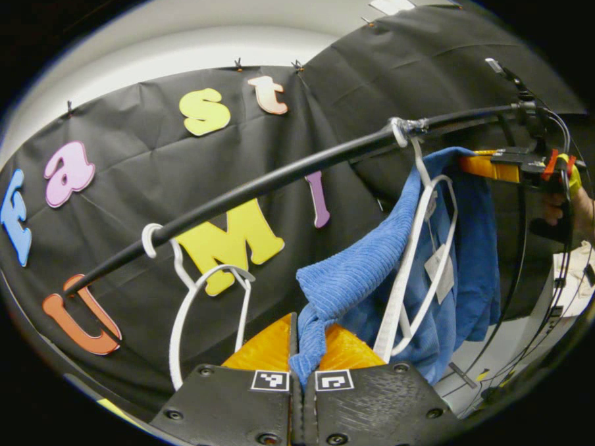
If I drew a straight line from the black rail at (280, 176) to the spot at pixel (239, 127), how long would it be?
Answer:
60.2 centimeters
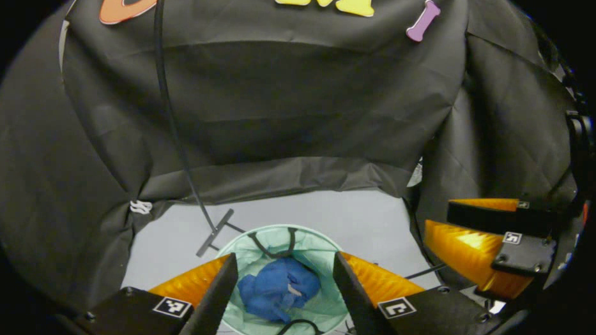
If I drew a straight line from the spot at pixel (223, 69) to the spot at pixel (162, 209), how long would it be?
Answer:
71.0 centimeters
